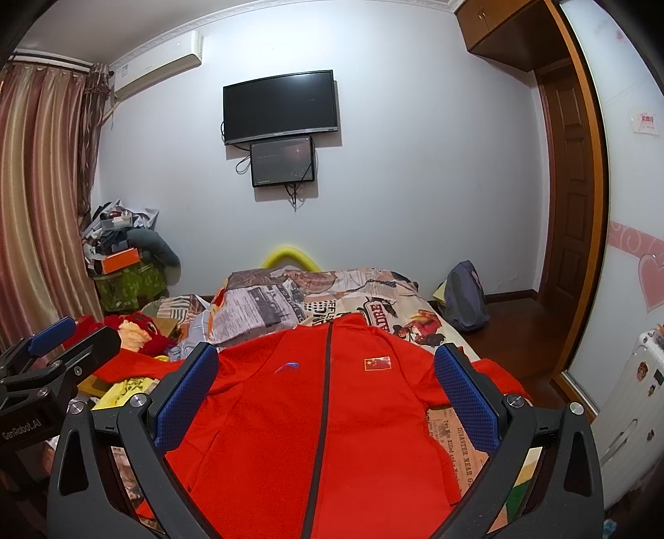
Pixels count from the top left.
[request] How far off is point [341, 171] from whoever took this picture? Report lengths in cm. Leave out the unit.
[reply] 149.4
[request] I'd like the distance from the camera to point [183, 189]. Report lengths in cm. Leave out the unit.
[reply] 153.8
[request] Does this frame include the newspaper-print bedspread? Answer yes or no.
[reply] Yes
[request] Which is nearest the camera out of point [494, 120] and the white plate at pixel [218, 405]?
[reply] No white plate in this image
